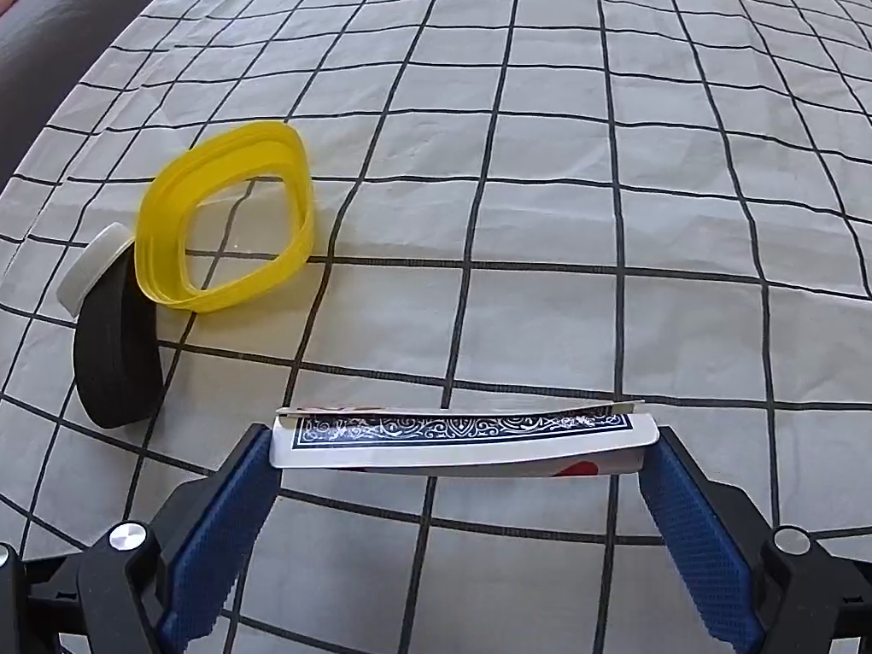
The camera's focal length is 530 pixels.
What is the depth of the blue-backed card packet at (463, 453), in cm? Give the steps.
True span ≈ 1.4 cm
Edges: (463, 413), (464, 477)
Apparent span = √((464 - 463)² + (477 - 413)²) = 64 px
Distance = focal length × true span / apparent span = 530 × 1.4 / 64 = 11.6 cm
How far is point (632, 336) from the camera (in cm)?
14.5
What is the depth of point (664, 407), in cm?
13.4
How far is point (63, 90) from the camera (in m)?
0.445
